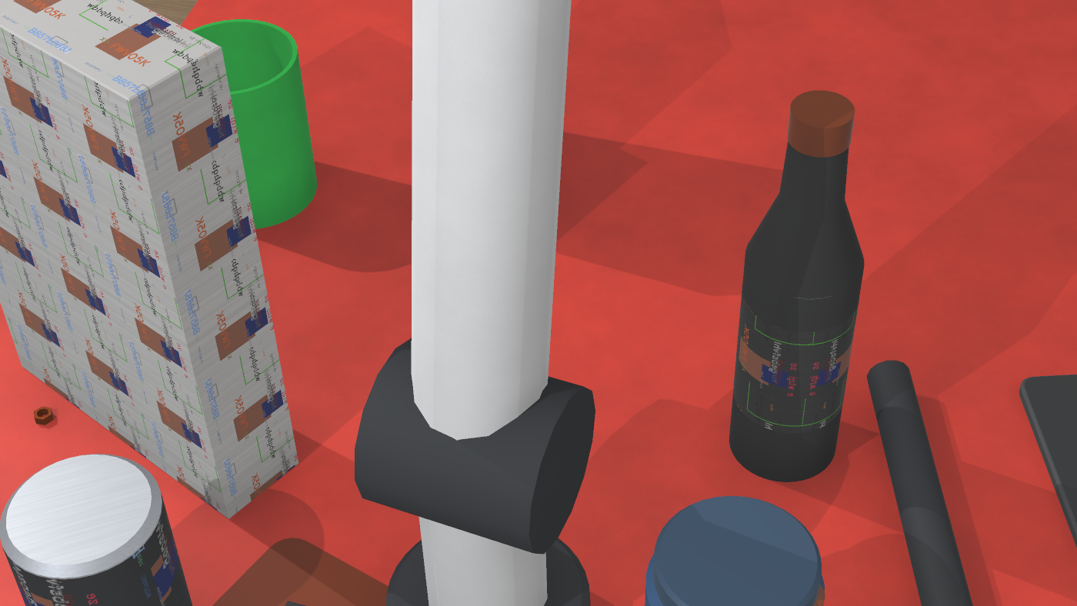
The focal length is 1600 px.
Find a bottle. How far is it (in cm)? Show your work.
Location: (799, 303)
Edge pixels: (743, 280), (859, 291)
Size in the image = √((859 - 743)² + (291 - 280)²) = 117 px
Real size ≈ 5.8 cm
Distance = focal length · real size / size in the image = 1600 · 5.8 / 117 = 79.3 cm
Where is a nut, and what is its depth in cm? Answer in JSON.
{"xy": [43, 412], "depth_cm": 93.3}
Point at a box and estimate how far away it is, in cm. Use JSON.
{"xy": [138, 242], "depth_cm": 75.5}
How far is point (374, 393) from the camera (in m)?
0.695
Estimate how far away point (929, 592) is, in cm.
80.1
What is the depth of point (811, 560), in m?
0.698
